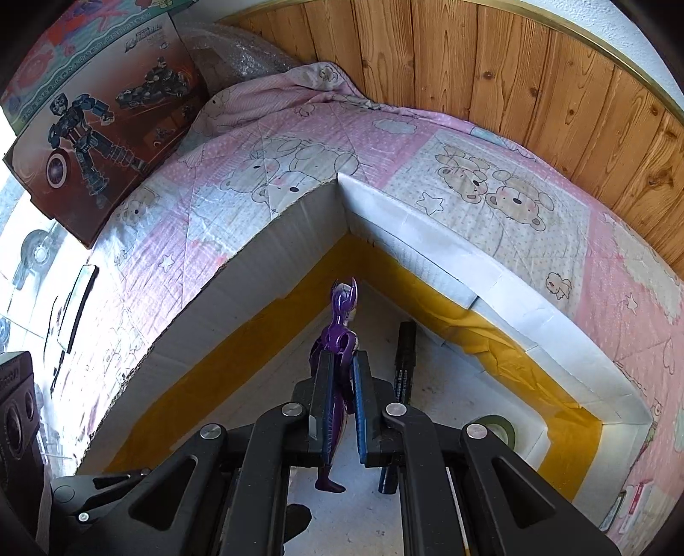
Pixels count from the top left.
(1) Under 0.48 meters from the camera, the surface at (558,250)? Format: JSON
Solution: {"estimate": true}
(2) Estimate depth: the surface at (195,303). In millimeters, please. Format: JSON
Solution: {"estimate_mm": 105}
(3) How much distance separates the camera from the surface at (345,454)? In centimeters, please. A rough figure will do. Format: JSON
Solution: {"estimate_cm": 17}
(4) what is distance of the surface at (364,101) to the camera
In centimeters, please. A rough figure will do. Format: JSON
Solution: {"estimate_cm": 37}
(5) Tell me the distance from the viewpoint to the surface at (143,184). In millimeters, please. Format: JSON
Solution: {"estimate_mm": 374}
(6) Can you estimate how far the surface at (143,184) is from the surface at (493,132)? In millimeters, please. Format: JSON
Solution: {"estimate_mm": 614}
